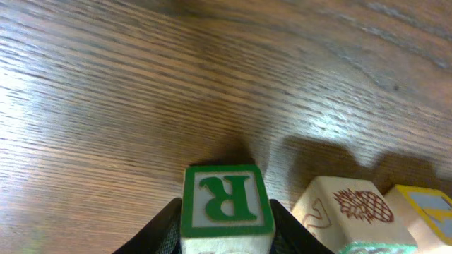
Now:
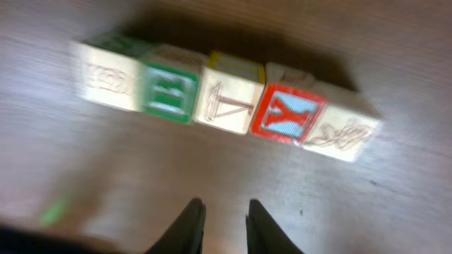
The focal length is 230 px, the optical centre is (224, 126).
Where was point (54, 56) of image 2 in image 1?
[51, 160]
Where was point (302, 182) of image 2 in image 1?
out of view
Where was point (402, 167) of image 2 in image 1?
out of view
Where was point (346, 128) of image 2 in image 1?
out of view
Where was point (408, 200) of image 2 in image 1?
out of view
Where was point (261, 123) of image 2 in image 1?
out of view
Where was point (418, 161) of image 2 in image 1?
out of view
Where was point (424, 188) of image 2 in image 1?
out of view
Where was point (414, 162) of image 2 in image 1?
out of view
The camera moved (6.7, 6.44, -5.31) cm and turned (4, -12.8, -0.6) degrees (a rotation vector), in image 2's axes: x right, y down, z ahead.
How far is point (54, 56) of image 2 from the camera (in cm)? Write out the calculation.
In image 1: (51, 160)
Lens distortion: small
Without the rotation = (51, 160) rotated by (-4, 12.8, 0.6) degrees = (119, 170)
Shift in y = 170 − 56 = 114 px
Pixels from centre = 170 − 126 = 44 px
Depth = (focal length × move down − pixels from centre × move ahead) / shift = (230 × 6.44 − 44 × (-5.31)) / 114 = (1481.2 − (-233.64)) / 114 = 1714.84 / 114 = 15.0 cm
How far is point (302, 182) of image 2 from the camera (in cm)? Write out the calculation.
In image 1: out of view, so can't triangulate
Depth by eye ≈ 18.1 cm
